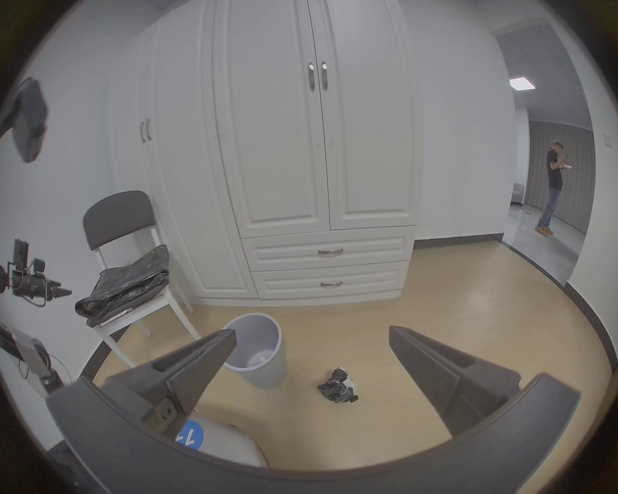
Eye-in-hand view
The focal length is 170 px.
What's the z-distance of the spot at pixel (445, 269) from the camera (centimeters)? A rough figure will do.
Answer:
roughly 104 cm
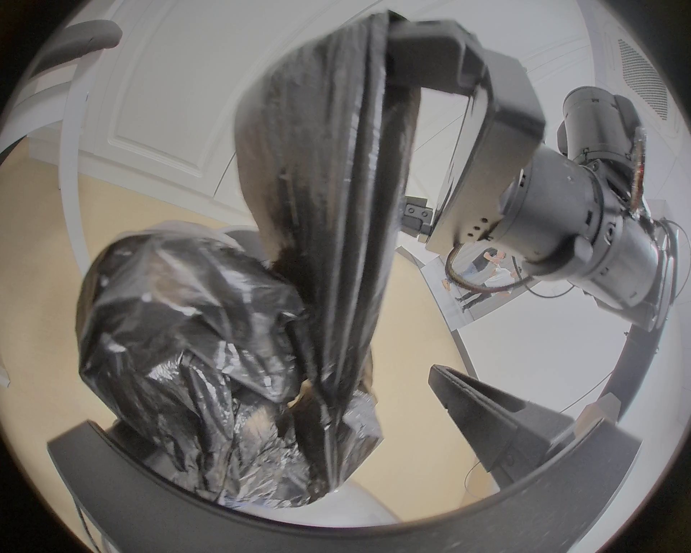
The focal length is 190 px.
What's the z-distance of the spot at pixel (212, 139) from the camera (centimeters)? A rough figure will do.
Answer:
roughly 32 cm
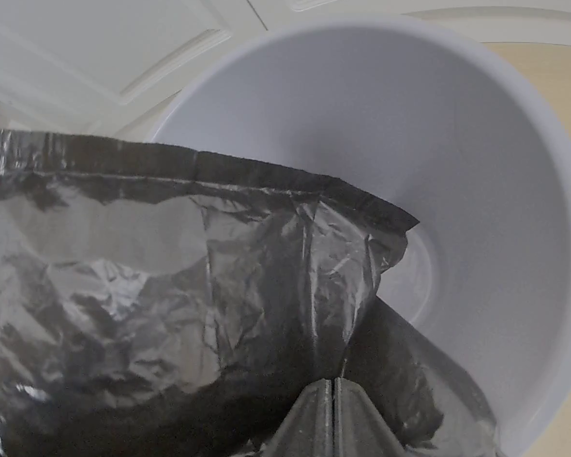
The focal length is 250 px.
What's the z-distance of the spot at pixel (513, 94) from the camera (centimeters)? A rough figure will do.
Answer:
roughly 6 cm
